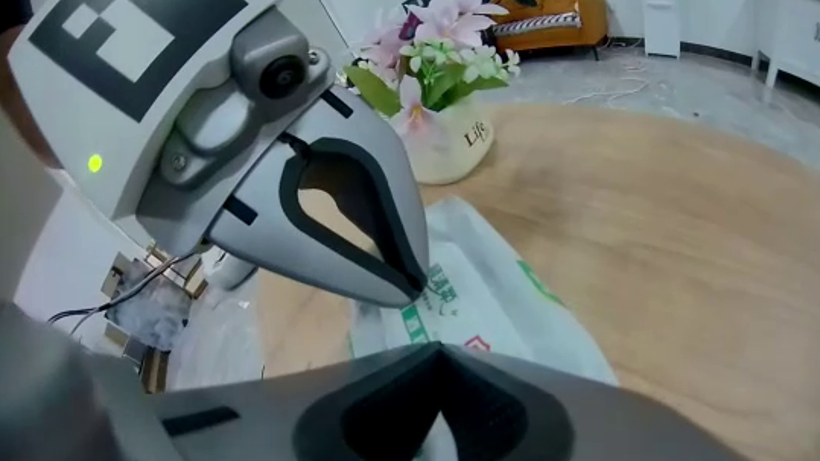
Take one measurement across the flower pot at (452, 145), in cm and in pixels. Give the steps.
Physical span: about 7.5 cm
Edges: (439, 112), (463, 177)
Apparent span = sqrt((463 - 439)^2 + (177 - 112)^2) = 69 px
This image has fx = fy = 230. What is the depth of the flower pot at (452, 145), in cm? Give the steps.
Depth = focal length * physical span / apparent span = 230 * 7.5 / 69 = 25.0 cm
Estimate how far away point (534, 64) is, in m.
1.752
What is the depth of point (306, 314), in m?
0.223
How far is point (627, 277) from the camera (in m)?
0.127
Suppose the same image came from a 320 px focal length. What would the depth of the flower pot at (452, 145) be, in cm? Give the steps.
Depth = focal length * physical span / apparent span = 320 * 7.5 / 69 = 34.8 cm
